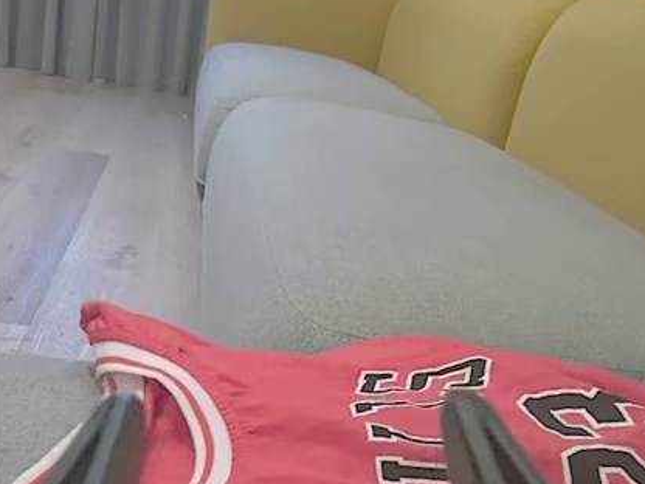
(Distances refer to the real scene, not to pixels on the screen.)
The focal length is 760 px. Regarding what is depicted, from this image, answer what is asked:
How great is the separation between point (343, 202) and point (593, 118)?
0.696 meters

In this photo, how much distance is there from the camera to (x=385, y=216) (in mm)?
801

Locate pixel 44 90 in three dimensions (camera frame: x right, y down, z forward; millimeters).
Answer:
(-1073, -576, 2990)

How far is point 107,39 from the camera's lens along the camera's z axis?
3.440 meters

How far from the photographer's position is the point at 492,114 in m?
1.739

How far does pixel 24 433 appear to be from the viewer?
296 mm

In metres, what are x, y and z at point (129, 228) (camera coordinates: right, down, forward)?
(-0.430, -0.026, 1.701)

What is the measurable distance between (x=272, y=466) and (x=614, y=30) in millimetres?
1287

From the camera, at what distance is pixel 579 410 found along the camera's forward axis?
0.345 metres

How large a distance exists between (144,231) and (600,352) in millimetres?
1251

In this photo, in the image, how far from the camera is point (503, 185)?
1078 mm

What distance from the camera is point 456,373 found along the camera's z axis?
374mm

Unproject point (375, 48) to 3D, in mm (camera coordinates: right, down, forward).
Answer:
(182, -653, 2748)

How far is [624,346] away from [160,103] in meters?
2.798

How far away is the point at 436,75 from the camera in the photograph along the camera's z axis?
2127mm

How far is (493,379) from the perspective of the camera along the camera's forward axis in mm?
368
